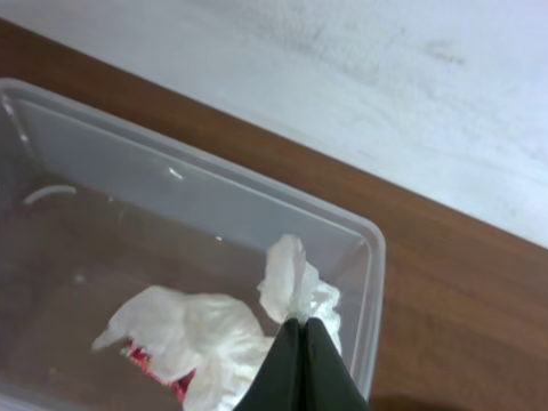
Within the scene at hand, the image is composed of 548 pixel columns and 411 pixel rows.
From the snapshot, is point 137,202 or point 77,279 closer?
point 77,279

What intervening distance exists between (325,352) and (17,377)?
296 mm

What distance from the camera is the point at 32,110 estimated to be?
1.023 ft

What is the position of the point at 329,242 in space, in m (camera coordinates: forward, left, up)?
(0.315, -0.048, -0.032)

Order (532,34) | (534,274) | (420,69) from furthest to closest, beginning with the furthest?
(534,274), (420,69), (532,34)

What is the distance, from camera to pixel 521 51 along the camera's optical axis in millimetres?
293

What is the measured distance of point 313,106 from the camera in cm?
40.7

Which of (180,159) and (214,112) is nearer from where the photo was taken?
(180,159)

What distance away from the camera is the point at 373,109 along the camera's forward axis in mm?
383

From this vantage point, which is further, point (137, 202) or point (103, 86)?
point (103, 86)

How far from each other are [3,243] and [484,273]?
0.480 meters

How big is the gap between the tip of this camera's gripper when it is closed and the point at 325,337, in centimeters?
1.6

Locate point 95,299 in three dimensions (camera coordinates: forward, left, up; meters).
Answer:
(0.316, 0.145, -0.077)

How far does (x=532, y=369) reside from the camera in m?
0.362

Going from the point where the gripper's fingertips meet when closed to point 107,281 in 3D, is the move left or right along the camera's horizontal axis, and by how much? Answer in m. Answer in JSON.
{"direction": "left", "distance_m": 0.147}

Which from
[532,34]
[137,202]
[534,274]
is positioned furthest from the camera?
[534,274]

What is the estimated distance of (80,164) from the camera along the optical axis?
34.7 centimetres

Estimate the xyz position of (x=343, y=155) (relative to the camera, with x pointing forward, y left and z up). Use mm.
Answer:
(448, -85, 61)

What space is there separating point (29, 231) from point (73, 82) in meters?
0.188

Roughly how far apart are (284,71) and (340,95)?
63 millimetres

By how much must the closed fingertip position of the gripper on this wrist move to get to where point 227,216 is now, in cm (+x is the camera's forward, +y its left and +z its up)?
(24.5, 4.8, 2.4)

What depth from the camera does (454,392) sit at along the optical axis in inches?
13.15

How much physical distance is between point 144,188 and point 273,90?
171 mm

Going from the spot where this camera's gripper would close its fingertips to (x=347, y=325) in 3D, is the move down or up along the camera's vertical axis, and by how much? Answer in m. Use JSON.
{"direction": "down", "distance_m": 0.057}

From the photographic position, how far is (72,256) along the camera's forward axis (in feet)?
1.086

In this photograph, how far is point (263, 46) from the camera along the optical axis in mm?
370

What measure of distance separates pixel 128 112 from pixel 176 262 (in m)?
0.190
